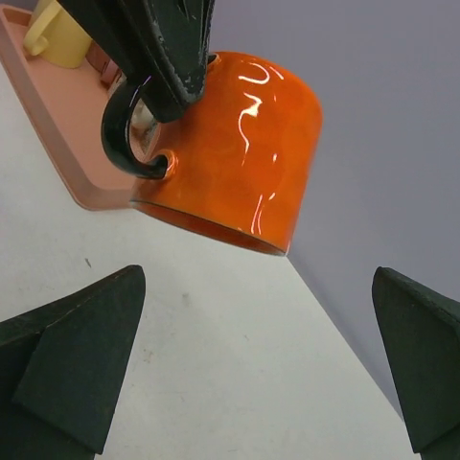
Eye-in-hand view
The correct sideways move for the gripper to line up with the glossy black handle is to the left.
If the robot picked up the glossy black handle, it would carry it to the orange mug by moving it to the right in the frame.
